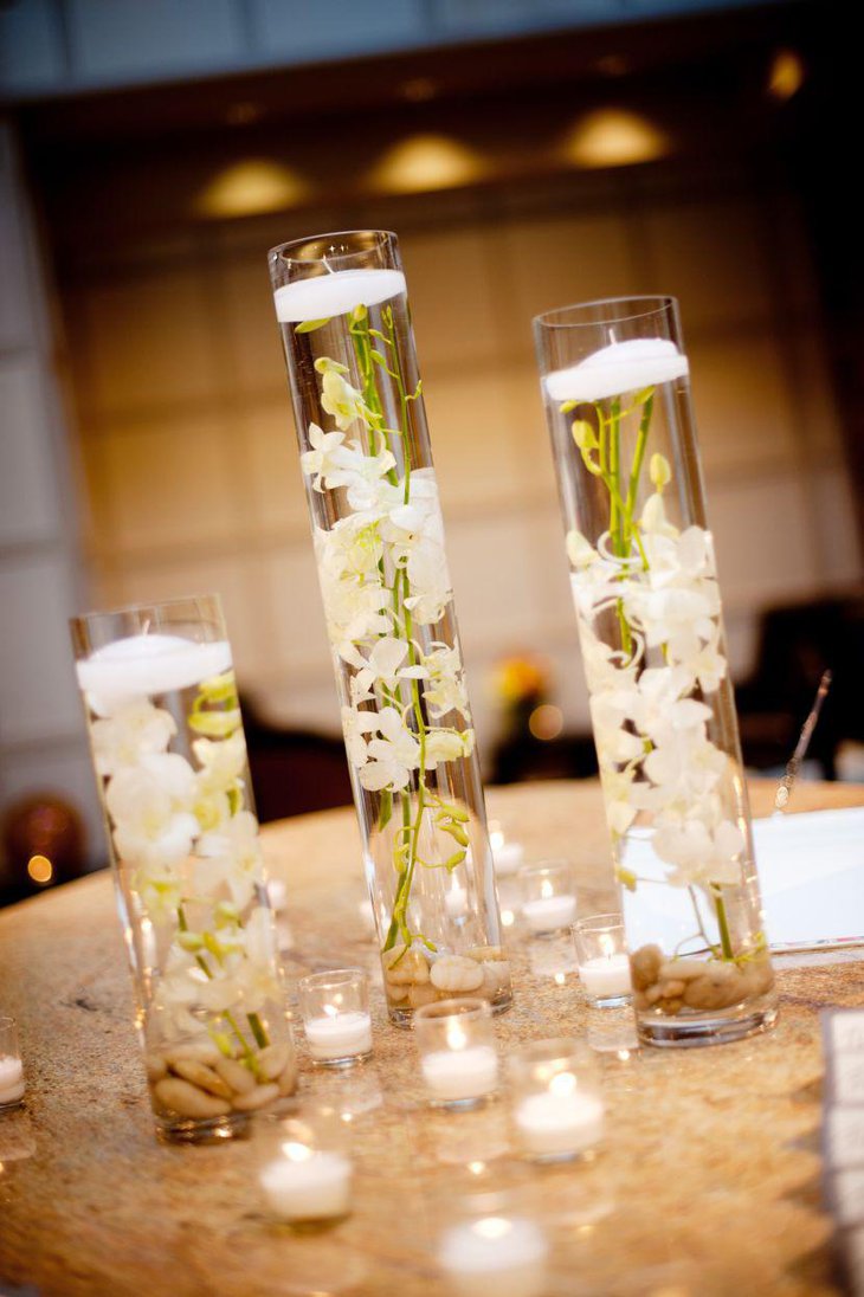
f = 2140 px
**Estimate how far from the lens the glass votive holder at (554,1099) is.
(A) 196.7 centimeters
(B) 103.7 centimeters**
B

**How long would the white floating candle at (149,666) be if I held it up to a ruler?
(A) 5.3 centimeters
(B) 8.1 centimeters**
B

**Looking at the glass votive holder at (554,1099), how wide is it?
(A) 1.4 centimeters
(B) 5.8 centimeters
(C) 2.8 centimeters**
B

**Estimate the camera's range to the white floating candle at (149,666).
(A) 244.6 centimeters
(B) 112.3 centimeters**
B

